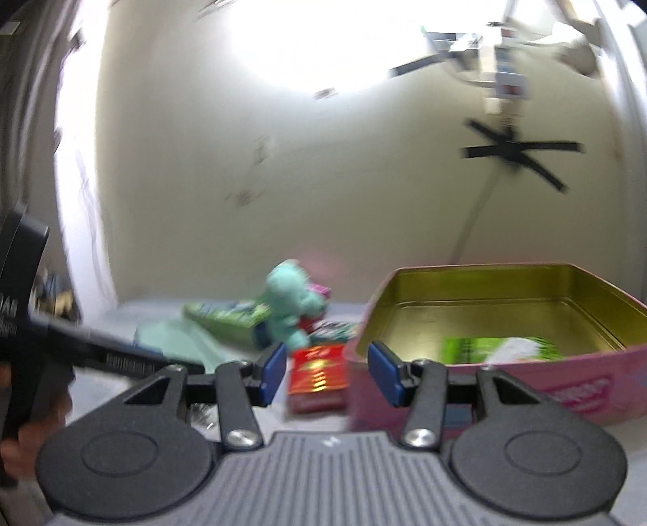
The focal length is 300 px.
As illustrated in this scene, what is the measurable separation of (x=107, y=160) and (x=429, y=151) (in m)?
0.88

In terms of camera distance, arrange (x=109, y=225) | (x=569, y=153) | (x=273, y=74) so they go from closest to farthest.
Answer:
(x=569, y=153) < (x=273, y=74) < (x=109, y=225)

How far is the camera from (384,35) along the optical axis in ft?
1.32

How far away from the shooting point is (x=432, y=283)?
18.41 inches

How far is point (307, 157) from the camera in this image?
1.675ft

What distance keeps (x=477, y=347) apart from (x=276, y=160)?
461 millimetres

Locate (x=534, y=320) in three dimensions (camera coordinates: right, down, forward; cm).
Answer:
(29.2, 5.9, 35.5)

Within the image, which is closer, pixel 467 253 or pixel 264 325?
pixel 264 325

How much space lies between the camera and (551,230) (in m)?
0.41

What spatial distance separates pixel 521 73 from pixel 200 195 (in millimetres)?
685

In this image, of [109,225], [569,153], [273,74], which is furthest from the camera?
[109,225]

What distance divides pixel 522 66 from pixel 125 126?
948 millimetres

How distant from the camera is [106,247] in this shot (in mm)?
752

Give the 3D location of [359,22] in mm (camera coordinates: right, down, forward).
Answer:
(54, -475, 404)

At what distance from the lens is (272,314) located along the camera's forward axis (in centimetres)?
37.6

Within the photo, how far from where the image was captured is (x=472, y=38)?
0.34 metres

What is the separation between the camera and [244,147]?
0.54 meters

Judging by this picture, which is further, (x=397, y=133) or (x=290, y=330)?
(x=397, y=133)

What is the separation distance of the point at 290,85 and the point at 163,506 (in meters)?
0.60

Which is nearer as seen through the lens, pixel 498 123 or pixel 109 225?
pixel 498 123

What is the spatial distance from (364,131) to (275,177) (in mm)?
187

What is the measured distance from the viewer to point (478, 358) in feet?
0.83

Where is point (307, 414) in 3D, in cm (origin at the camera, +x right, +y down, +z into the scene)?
(-2.1, 12.1, 25.0)
